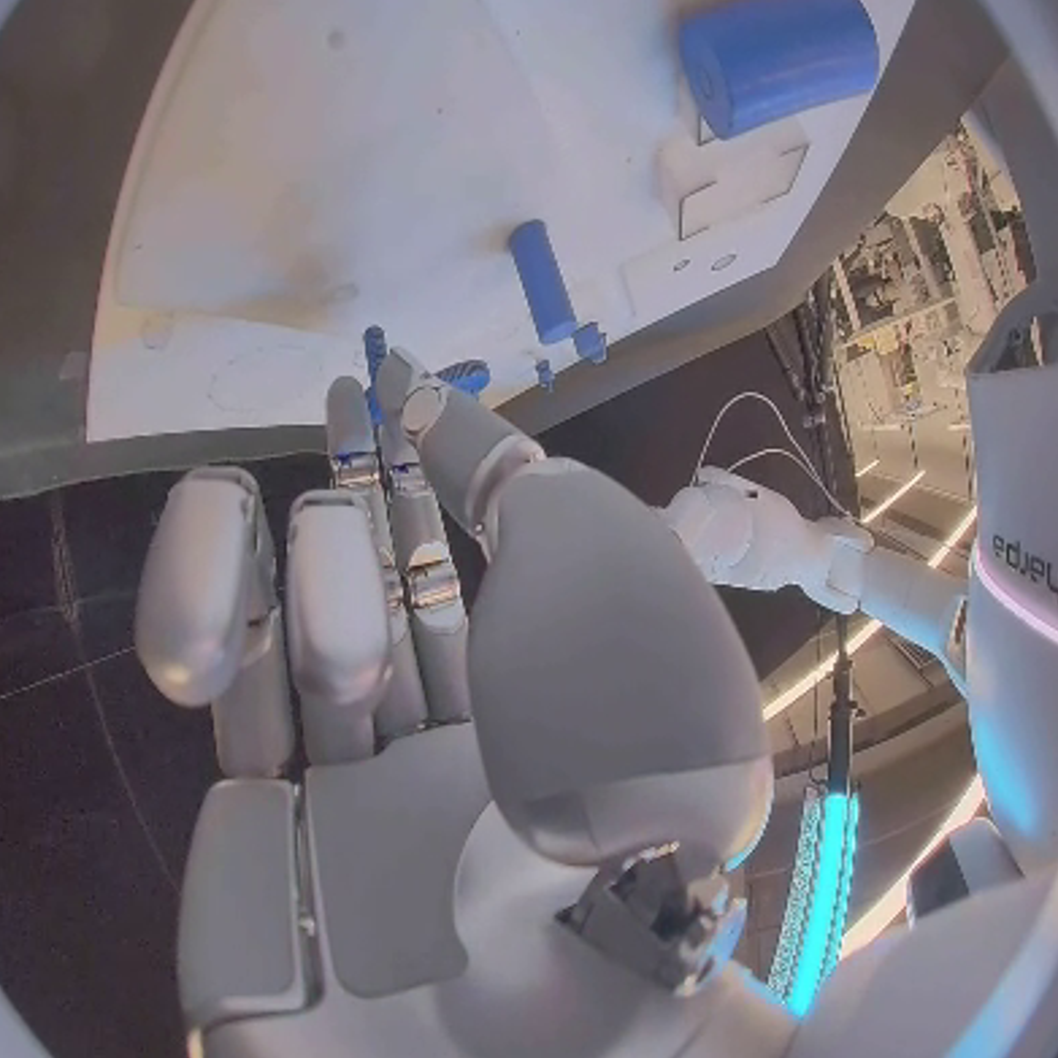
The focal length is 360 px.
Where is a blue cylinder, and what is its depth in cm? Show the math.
Pixel: (531, 247)
Edge pixels: (525, 225), (560, 339)
Span in pixels = √((560 − 525)² + (339 − 225)²) = 119 px
True span ≈ 4.2 cm
Distance = focal length × true span / span in pixels = 360 × 4.2 / 119 = 12.7 cm
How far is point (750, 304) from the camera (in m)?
0.395
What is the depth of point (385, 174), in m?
0.094
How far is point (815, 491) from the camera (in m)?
0.607
